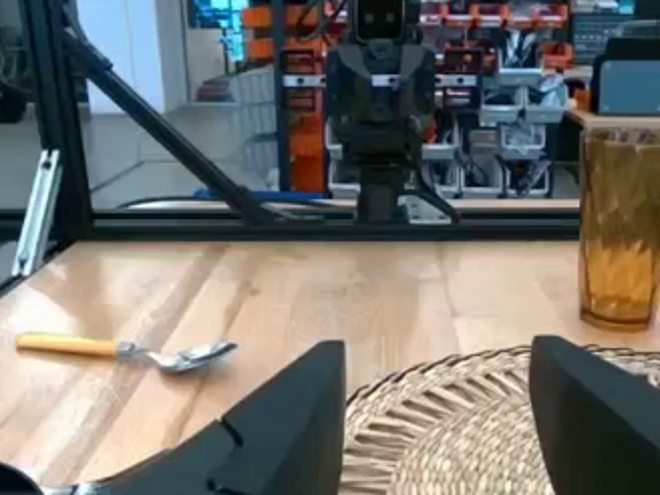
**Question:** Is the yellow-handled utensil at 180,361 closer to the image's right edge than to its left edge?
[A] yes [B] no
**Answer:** [B]

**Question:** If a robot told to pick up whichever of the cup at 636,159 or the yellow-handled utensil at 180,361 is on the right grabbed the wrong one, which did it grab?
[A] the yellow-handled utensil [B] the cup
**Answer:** [A]

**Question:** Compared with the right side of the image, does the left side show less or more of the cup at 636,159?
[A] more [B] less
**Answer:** [B]

